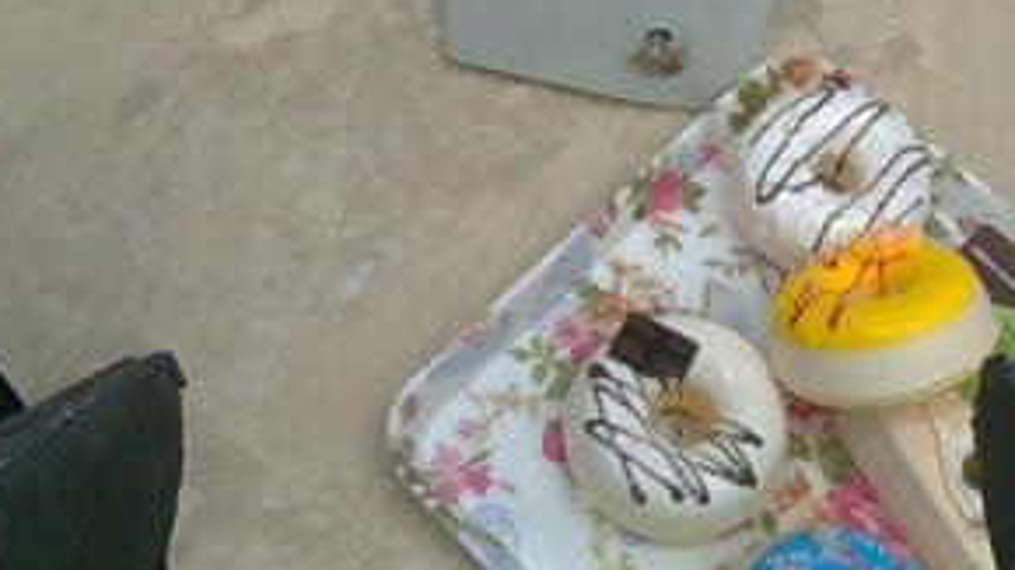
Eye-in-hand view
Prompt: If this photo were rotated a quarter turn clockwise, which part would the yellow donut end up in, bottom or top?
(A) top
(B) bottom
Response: (B)

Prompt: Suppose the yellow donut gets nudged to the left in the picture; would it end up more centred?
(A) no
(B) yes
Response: (B)

